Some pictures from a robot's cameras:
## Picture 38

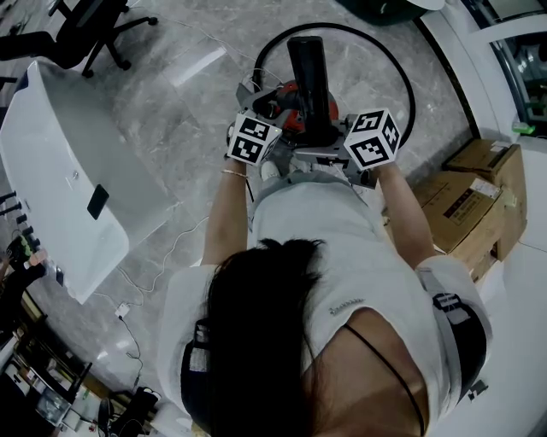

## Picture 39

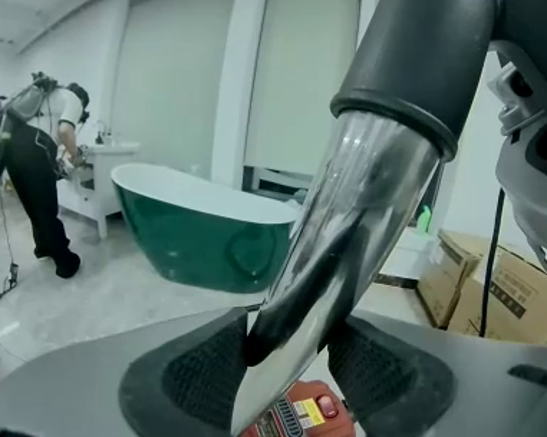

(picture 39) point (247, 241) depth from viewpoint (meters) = 1.18
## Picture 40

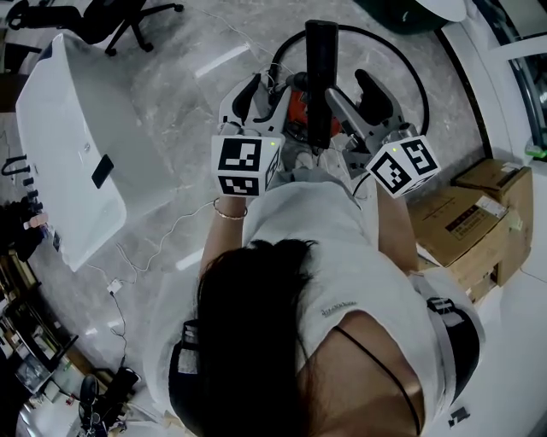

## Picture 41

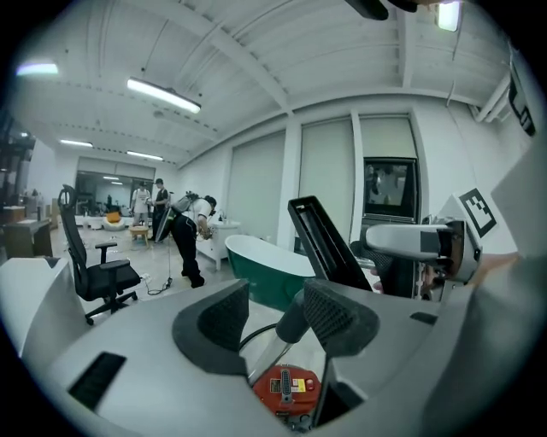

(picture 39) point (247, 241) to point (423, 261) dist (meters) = 1.33
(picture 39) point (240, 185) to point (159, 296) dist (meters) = 1.07
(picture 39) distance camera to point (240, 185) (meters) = 1.84
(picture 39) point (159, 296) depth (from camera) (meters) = 1.19
